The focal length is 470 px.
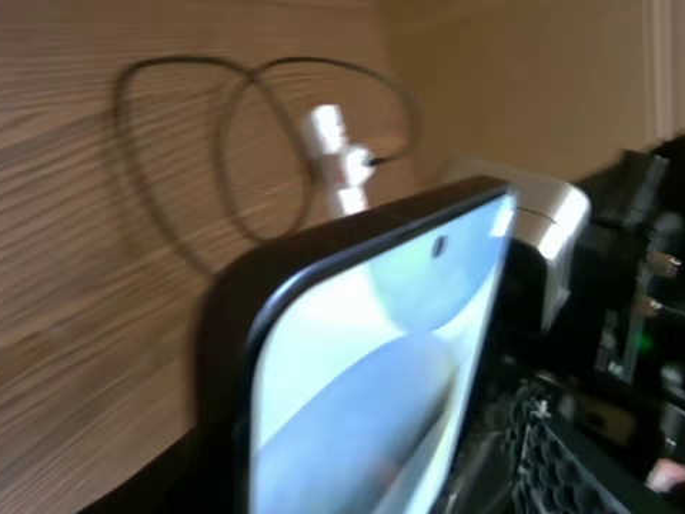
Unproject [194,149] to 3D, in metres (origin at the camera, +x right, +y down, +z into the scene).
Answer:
(-0.136, -0.100, 0.437)

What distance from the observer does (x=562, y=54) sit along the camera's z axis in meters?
0.743

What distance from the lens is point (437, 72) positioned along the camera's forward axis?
0.849 metres

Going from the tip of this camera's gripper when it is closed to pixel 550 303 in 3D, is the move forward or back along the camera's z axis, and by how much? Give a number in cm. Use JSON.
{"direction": "forward", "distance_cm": 2.3}

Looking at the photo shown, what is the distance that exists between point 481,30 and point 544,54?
4.52 inches

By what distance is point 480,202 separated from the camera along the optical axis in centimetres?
7.8

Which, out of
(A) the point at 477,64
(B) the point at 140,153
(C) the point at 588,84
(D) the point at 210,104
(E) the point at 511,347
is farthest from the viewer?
(A) the point at 477,64

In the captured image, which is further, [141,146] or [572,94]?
[572,94]

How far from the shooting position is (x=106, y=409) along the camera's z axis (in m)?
0.343

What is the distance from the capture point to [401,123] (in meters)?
0.895

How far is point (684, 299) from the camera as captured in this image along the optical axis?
16.7cm

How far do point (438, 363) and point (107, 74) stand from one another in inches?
14.98

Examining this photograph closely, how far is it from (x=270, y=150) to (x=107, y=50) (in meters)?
0.199

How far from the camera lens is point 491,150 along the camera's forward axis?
849 millimetres

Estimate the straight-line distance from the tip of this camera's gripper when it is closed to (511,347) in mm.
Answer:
80

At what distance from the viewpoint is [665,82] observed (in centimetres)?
69.5

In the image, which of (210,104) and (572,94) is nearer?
(210,104)

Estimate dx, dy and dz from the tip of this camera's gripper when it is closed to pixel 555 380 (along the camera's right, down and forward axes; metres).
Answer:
(0.065, 0.007, 0.053)

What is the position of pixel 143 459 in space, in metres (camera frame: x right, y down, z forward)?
(-0.154, 0.156, 0.365)

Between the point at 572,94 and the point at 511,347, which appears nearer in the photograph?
the point at 511,347

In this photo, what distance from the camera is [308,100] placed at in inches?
24.16

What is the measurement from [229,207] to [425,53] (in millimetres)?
563

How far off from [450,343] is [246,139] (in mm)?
456

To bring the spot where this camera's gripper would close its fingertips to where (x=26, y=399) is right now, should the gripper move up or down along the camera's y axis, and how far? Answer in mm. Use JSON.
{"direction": "down", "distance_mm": 55}

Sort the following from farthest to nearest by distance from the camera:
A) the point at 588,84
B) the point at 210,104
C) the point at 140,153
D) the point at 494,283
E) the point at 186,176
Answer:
the point at 588,84, the point at 210,104, the point at 186,176, the point at 140,153, the point at 494,283

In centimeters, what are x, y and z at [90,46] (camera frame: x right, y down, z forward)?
(-18.8, -15.7, 35.5)

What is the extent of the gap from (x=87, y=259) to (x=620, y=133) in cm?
79.8
